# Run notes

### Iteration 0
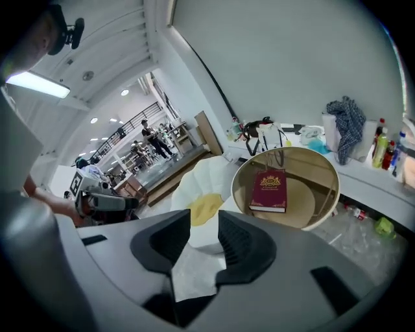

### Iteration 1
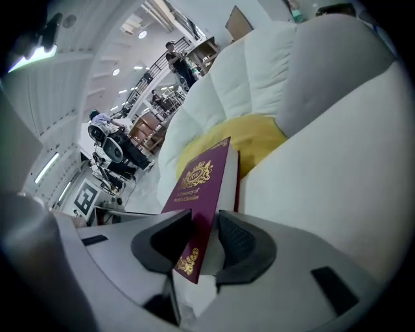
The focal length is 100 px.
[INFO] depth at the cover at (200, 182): 0.14 m
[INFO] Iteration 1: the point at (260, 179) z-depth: 0.13 m
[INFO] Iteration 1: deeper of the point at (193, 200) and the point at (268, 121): the point at (268, 121)
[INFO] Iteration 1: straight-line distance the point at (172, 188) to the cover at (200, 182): 0.25 m
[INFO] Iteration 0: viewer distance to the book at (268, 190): 0.39 m
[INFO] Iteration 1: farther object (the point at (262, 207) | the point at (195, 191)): the point at (195, 191)
